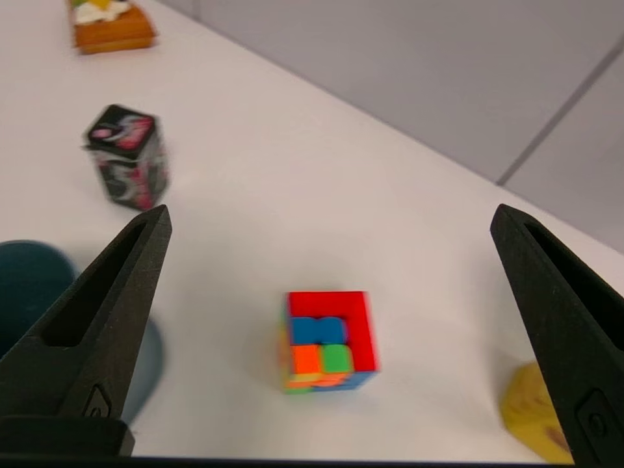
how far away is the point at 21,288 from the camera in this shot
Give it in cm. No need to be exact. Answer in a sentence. It's about 26 centimeters away.
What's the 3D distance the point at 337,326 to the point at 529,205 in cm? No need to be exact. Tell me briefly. Somewhere around 29 centimeters.
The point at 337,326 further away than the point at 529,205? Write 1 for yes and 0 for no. 0
